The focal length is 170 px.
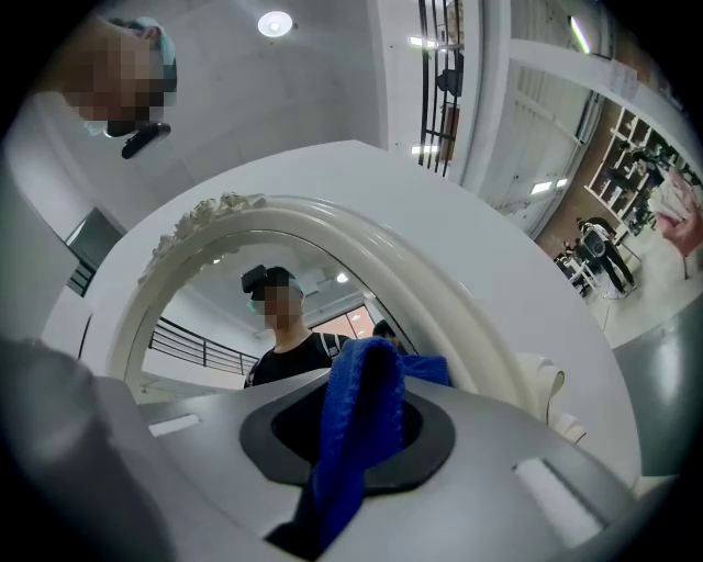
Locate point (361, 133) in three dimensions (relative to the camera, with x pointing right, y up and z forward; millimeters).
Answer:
(241, 3404, 2964)

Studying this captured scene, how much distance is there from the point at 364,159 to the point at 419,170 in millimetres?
162

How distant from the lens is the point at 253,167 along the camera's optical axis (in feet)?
1.856

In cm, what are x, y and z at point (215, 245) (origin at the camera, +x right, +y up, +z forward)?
(-24.6, 7.2, 24.9)

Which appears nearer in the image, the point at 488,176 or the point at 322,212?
the point at 322,212

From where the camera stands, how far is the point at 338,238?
15.2cm

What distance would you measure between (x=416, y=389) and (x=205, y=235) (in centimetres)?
35.7

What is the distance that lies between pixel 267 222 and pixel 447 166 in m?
3.097

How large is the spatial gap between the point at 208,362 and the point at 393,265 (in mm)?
5021

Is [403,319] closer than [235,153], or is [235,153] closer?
[403,319]

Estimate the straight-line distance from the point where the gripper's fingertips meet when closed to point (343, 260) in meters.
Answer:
0.097

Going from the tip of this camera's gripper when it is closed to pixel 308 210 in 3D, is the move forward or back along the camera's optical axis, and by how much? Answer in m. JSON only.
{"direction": "forward", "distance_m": 0.073}

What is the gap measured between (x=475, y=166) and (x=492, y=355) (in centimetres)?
252.6

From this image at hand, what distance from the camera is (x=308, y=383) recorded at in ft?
0.274

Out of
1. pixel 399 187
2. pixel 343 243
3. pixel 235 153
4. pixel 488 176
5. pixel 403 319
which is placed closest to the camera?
pixel 403 319

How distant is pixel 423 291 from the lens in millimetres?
110

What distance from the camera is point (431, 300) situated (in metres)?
0.106

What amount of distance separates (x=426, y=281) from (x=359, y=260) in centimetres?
5.8

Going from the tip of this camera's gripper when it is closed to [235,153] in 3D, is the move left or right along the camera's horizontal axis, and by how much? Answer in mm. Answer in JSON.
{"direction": "left", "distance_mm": 2304}

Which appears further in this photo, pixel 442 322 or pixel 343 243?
pixel 343 243

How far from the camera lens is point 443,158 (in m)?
2.074

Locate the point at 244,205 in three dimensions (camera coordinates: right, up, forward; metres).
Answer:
(-0.165, 0.122, 0.217)

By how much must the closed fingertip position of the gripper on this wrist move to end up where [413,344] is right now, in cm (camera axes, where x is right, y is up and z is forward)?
(5.4, 0.8, 1.1)

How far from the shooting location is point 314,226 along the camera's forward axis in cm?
17.0

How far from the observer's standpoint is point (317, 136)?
284.3 cm

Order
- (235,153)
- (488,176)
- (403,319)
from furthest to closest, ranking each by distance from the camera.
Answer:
(235,153) > (488,176) > (403,319)

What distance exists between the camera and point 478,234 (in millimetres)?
185
